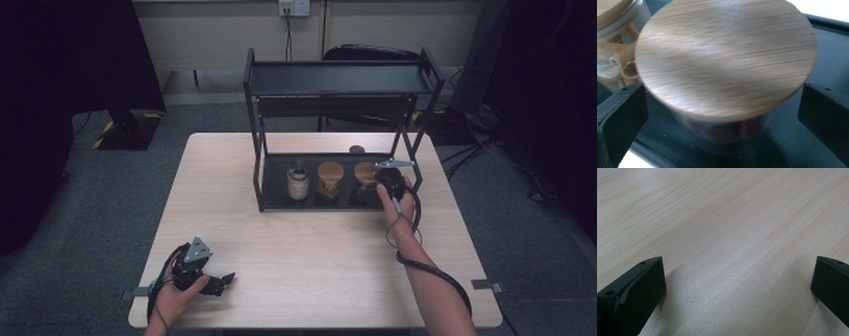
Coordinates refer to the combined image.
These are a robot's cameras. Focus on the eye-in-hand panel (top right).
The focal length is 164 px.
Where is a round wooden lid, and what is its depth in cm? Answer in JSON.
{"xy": [727, 52], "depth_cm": 5.9}
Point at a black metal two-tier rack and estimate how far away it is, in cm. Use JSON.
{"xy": [842, 40], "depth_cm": 16.9}
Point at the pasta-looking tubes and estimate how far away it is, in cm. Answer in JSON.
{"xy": [628, 54], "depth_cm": 11.3}
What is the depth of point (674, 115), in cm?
14.0
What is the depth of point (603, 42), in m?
0.094
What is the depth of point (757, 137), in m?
0.120
